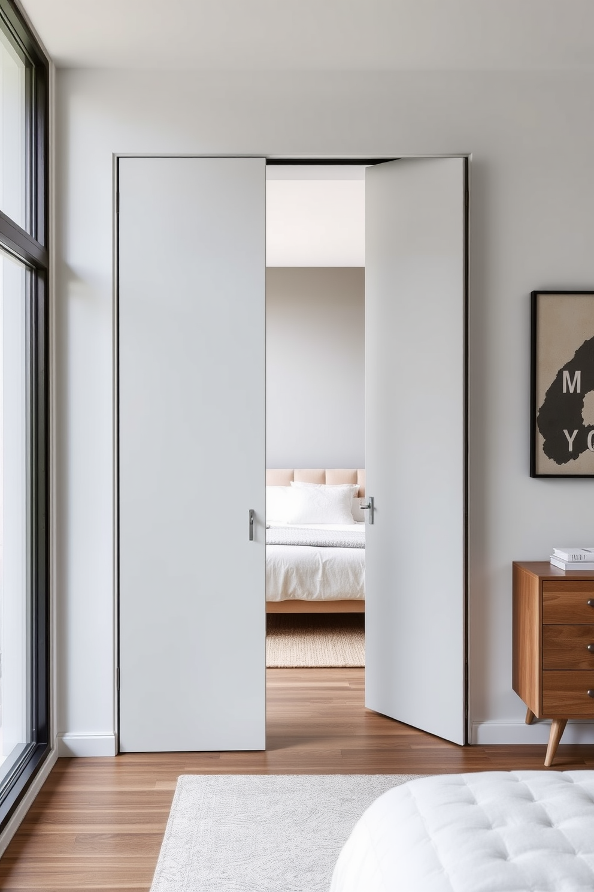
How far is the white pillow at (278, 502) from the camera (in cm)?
529.3
